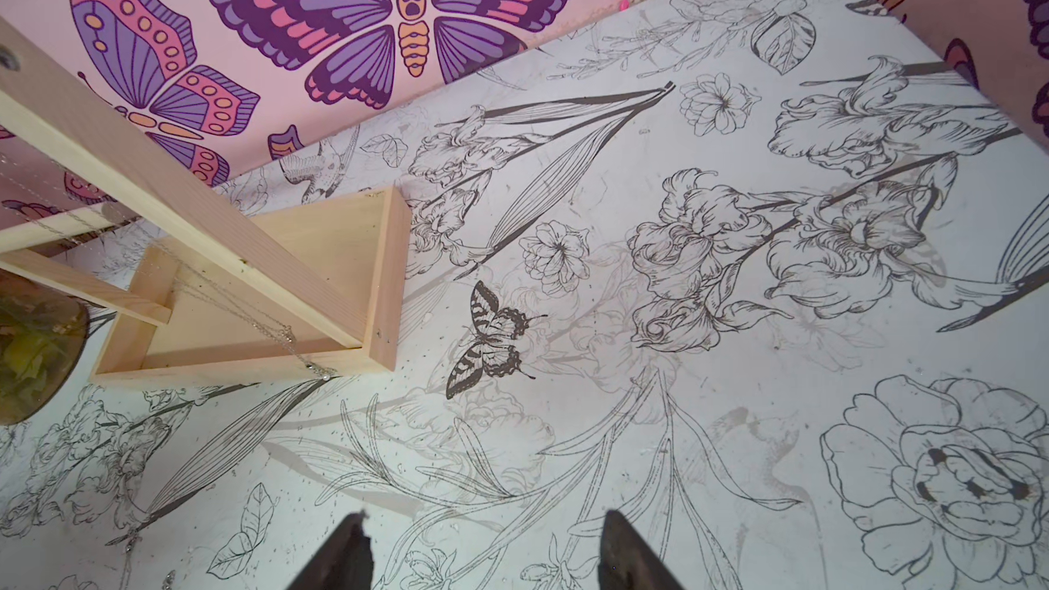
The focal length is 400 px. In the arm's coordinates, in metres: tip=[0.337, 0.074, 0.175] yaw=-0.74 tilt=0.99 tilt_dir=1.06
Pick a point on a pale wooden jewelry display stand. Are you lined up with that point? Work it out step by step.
Pale wooden jewelry display stand: at (285, 265)
Spot straight below the gripper: (572, 539)
Gap right in the image ≈ -0.141 m
Gap up in the image ≈ 0.132 m
Image right, in the arm's axes = (cos(yaw), sin(yaw)) = (cos(-0.74), sin(-0.74)) = (0.738, -0.674)
Image up, in the arm's axes = (-sin(yaw), cos(yaw)) = (0.674, 0.738)
Move = gap right · image right + gap up · image up = -0.141 · (0.738, -0.674) + 0.132 · (0.674, 0.738) = (-0.015, 0.192) m
Target = tip + move = (0.337, 0.074) + (-0.015, 0.192) = (0.322, 0.266) m
Length of the move = √((-0.015)² + 0.192²) = 0.193 m
Lined up (within 0.02 m)? 0.193 ≥ 0.02, so no
